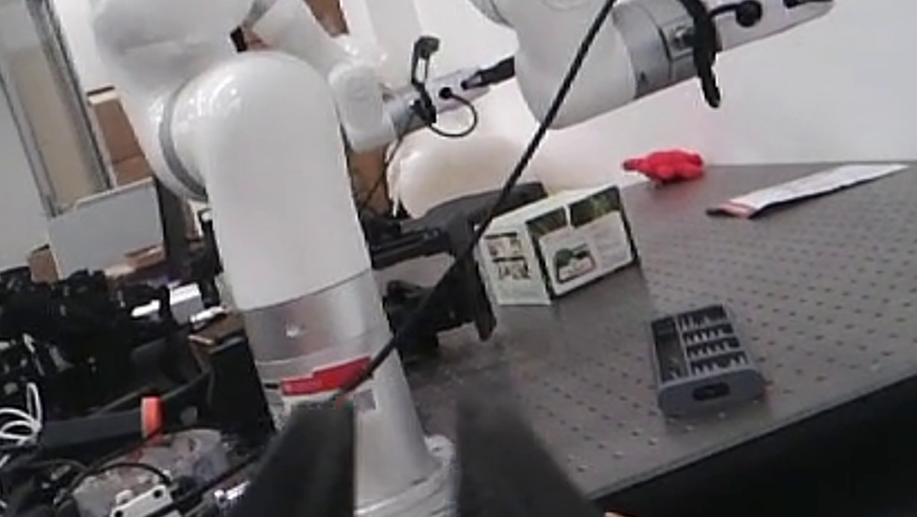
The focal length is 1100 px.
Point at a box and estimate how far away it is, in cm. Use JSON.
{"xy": [551, 247], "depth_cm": 106.1}
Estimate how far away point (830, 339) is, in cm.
77.1
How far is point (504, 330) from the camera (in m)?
1.048
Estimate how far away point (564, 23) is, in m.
0.747
